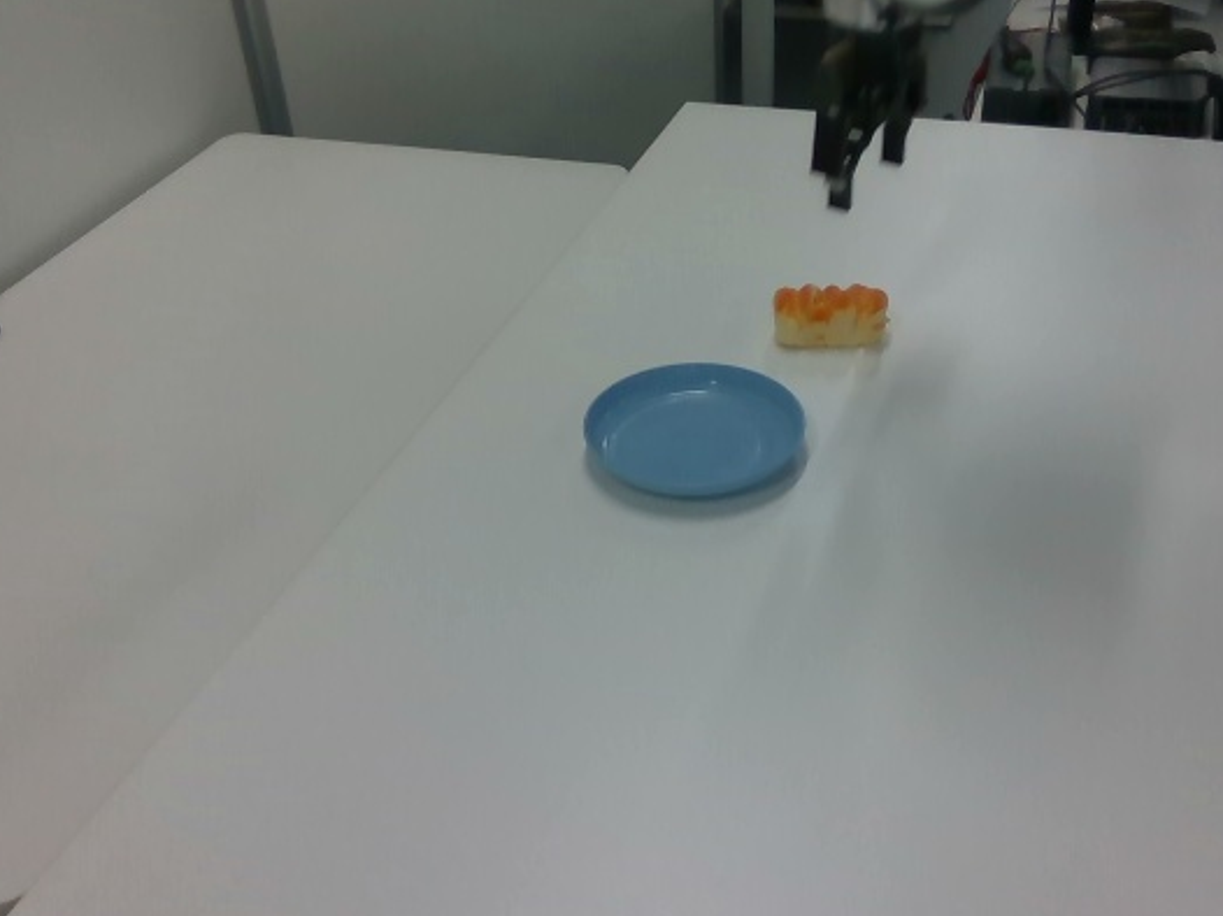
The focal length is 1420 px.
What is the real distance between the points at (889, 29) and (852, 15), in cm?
4.6
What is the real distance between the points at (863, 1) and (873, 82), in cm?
7.4
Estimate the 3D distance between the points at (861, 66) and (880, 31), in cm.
3.1
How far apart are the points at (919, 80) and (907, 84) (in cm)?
1.1
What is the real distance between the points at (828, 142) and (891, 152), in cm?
13.3
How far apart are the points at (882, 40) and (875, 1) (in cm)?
3.8
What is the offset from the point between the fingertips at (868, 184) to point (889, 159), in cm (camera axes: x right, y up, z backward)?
2.4, 2.8, -2.3
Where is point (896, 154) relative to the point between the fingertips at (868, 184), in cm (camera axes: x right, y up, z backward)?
2.8, 3.1, -1.5
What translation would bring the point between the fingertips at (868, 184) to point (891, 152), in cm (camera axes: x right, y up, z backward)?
2.4, 3.3, -1.7
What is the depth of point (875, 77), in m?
1.171
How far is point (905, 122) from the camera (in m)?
1.268
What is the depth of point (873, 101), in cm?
120.4
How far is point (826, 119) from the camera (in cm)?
118.2
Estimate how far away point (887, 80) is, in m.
1.173
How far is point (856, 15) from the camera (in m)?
1.133
